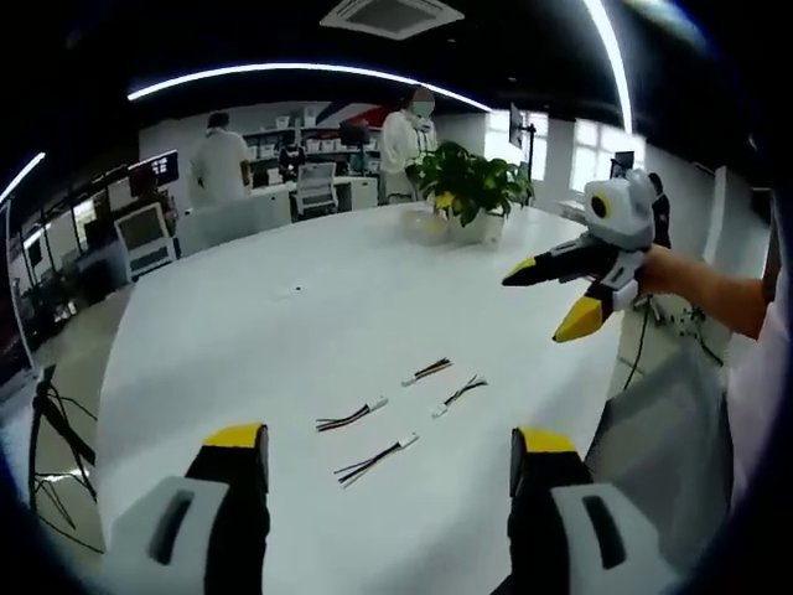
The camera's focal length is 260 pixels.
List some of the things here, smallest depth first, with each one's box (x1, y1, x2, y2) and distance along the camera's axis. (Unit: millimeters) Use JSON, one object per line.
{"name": "short wire cable connector", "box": [335, 433, 419, 487], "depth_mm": 223}
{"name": "short wire cable connector", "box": [316, 397, 388, 433], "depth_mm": 276}
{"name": "green potted plant", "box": [410, 141, 533, 242], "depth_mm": 694}
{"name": "computer monitor", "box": [509, 104, 525, 149], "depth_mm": 1525}
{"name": "white office chair", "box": [295, 162, 338, 218], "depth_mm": 2856}
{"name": "computer monitor", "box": [340, 121, 370, 148], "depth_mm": 3758}

